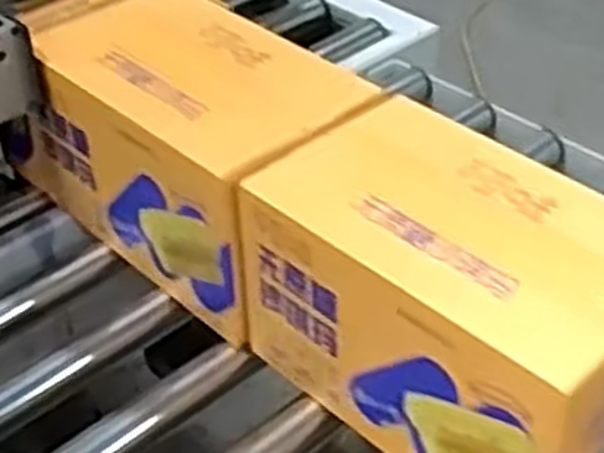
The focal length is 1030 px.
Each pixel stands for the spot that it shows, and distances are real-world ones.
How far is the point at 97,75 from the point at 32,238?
0.512 ft

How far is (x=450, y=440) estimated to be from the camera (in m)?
0.52

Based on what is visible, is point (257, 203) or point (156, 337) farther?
point (156, 337)

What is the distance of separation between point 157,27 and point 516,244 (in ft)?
1.00

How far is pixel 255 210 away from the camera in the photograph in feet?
1.84

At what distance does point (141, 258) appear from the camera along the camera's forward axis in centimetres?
70.4

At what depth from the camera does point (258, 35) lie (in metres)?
0.68

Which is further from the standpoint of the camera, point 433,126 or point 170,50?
point 170,50

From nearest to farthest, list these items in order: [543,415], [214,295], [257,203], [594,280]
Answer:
1. [543,415]
2. [594,280]
3. [257,203]
4. [214,295]

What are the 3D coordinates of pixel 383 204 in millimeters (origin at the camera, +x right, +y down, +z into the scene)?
(43, -12, 540)

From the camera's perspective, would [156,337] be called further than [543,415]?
Yes

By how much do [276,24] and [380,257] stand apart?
52.8 cm

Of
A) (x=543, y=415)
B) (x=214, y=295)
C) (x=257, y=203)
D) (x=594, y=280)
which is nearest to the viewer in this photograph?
(x=543, y=415)

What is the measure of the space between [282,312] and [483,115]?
33.8 centimetres

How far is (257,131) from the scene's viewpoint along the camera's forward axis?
23.51 inches

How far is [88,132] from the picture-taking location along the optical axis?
660 mm

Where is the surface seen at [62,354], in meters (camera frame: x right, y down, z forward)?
(-0.152, 0.081, 0.656)

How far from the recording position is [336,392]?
0.58m

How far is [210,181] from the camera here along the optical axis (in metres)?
0.57

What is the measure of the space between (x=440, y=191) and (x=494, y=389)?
0.391 feet

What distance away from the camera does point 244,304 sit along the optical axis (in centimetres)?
61.8

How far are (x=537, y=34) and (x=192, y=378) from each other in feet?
6.47

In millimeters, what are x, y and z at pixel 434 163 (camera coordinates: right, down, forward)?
(73, -35, 566)
